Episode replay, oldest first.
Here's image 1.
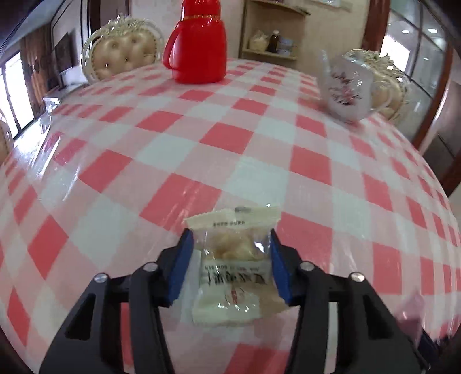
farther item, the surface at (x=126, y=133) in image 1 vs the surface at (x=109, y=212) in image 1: surface at (x=126, y=133) in image 1
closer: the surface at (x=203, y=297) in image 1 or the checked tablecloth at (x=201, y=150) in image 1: surface at (x=203, y=297) in image 1
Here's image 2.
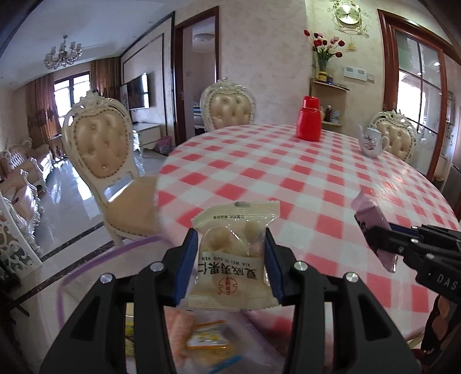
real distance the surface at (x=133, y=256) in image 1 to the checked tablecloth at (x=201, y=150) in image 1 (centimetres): 13
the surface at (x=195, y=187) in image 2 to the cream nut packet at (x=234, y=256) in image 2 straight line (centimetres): 31
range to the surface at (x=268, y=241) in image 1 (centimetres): 12
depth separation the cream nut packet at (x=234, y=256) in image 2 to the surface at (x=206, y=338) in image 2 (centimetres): 8
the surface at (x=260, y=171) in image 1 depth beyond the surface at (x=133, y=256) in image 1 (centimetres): 7
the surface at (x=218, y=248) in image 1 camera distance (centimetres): 11
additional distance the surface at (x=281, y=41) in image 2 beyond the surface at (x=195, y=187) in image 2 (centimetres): 75
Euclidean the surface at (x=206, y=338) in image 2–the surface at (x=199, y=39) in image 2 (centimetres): 370
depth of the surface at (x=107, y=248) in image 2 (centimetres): 109
